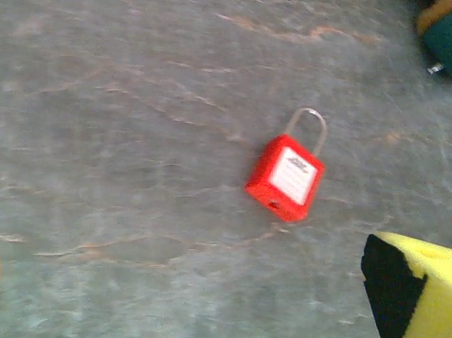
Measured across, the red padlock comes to 4.1 cm.
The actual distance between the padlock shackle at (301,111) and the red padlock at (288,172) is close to 6.5 cm.
